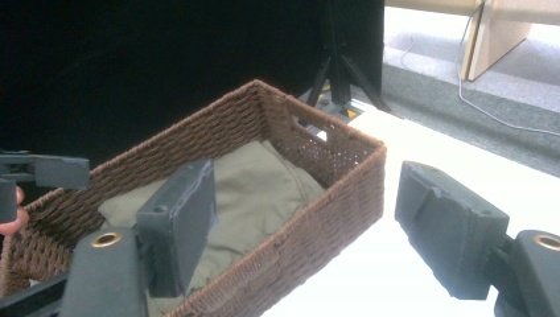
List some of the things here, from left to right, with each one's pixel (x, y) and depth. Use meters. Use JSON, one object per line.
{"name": "olive green folded cloth", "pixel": [258, 190], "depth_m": 0.424}
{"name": "brown wicker basket", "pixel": [349, 163], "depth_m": 0.362}
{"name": "black tripod stand", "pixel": [353, 31], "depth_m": 1.296}

